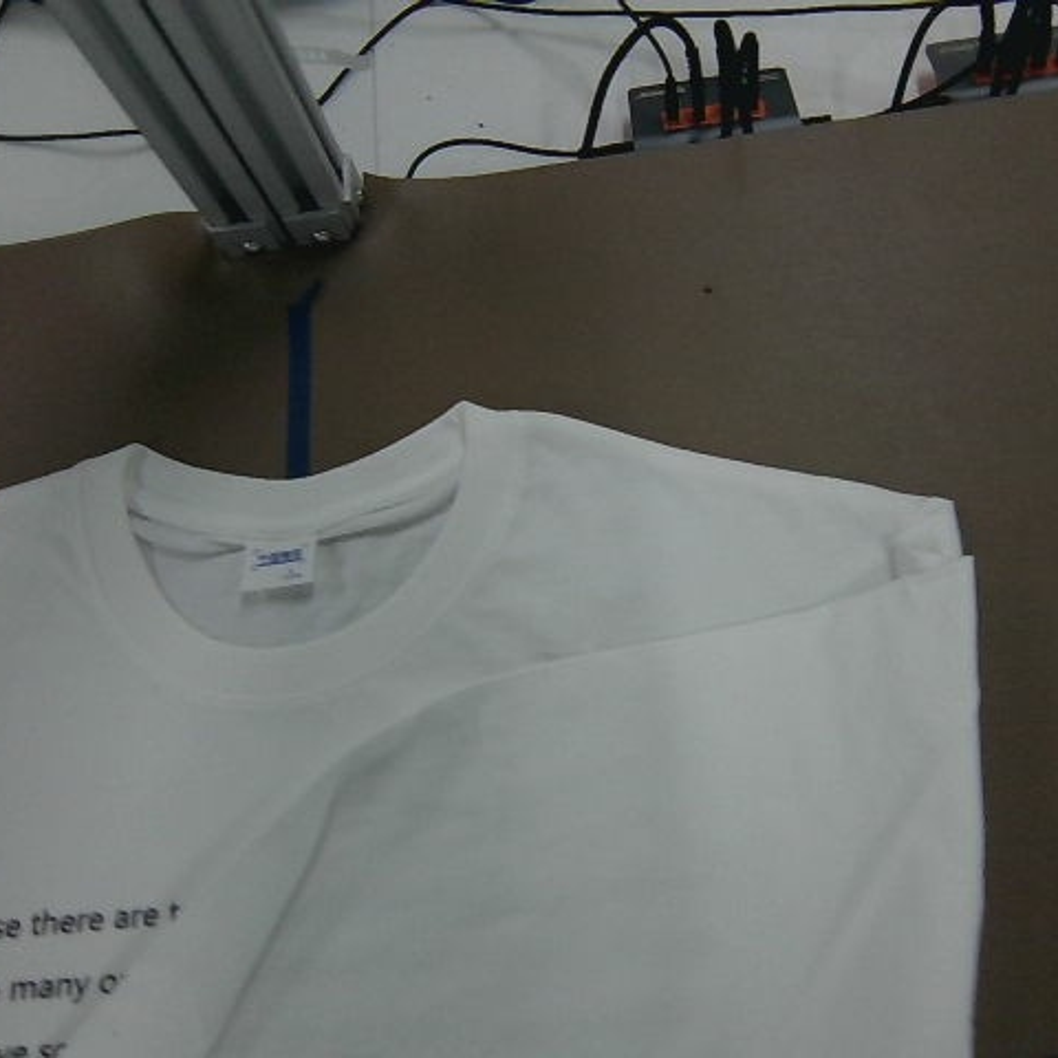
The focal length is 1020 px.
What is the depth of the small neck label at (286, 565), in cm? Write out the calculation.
Actual size ≈ 3.0 cm
Opposite edges: (243, 569), (314, 563)
Size in pixels = sqrt((314 - 243)^2 + (569 - 563)^2) = 71 px
Distance from the camera = focal length * actual size / size in pixels = 1020 * 3.0 / 71 = 43.1 cm
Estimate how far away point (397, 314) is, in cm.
46.4
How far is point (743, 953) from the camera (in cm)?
36.6
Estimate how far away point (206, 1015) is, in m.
0.374
